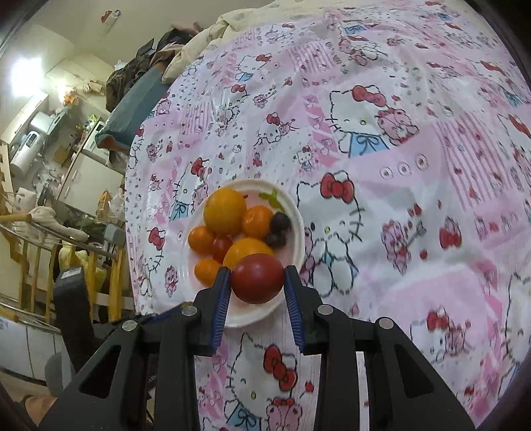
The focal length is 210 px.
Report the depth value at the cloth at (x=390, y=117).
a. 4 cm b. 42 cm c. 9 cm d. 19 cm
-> d.
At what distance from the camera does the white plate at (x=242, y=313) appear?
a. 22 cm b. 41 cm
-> a.
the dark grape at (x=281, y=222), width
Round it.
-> 2 cm
